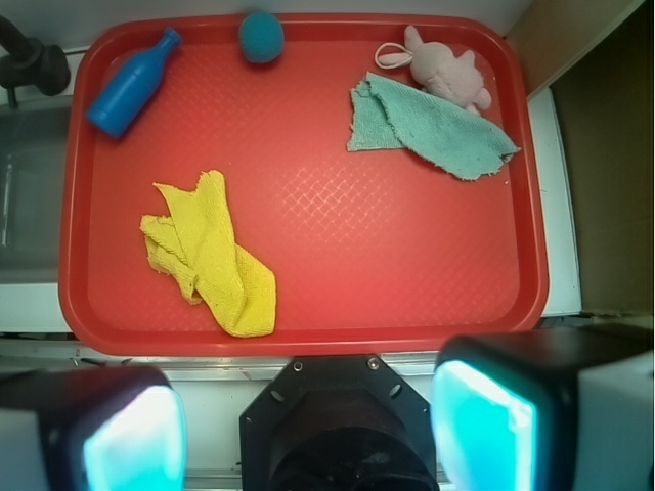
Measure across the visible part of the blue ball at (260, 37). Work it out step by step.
True span: about 4.1 cm
Opposite edges: (238, 37), (284, 37)
Span in the image = 284 - 238 = 46 px
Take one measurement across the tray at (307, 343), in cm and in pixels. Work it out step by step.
True span: about 42.3 cm
Opposite edges: (66, 188), (537, 181)
Span in the image = sqrt((537 - 66)^2 + (188 - 181)^2) = 471 px
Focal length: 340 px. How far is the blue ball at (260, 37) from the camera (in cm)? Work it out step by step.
Depth = focal length * true span / span in the image = 340 * 4.1 / 46 = 30.3 cm
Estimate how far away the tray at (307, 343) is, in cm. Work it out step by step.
Depth = focal length * true span / span in the image = 340 * 42.3 / 471 = 30.5 cm
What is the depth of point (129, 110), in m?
0.300
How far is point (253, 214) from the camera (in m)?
0.304
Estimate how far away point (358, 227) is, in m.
0.306
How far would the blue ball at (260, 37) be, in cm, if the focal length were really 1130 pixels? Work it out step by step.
Depth = focal length * true span / span in the image = 1130 * 4.1 / 46 = 100.7 cm
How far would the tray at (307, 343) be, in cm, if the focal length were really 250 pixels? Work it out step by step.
Depth = focal length * true span / span in the image = 250 * 42.3 / 471 = 22.5 cm
